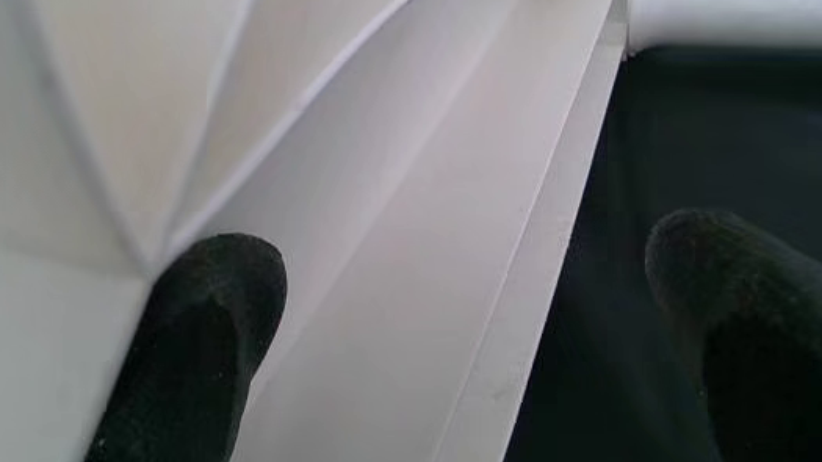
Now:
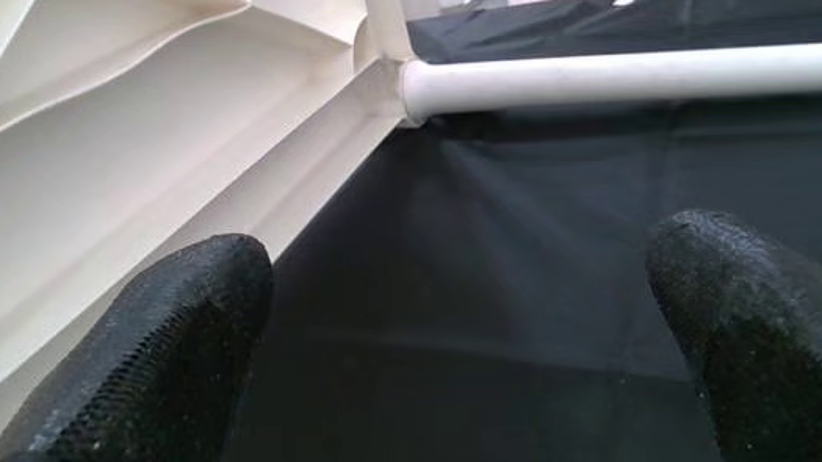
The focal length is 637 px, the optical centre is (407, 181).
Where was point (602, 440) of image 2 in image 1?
out of view
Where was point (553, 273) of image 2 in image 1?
hidden
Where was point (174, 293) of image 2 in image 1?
on the gripper
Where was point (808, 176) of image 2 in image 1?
out of view
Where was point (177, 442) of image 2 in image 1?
on the gripper
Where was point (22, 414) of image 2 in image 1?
on the gripper
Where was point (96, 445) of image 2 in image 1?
on the gripper
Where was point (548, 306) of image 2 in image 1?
out of view
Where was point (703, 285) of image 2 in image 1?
on the gripper
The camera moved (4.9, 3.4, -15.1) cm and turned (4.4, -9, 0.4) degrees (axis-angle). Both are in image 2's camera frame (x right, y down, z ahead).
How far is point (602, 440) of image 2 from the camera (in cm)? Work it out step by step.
In image 1: out of view, so can't triangulate
Estimated depth ≈ 22.1 cm
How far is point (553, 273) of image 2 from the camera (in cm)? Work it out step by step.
In image 1: hidden, so can't triangulate
Estimated depth ≈ 30.6 cm
